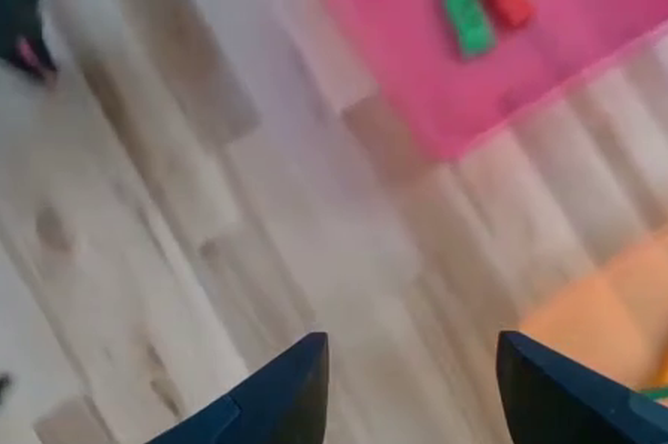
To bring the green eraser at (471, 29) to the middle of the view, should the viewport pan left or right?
Right.

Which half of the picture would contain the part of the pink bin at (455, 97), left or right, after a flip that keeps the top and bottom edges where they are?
Left.

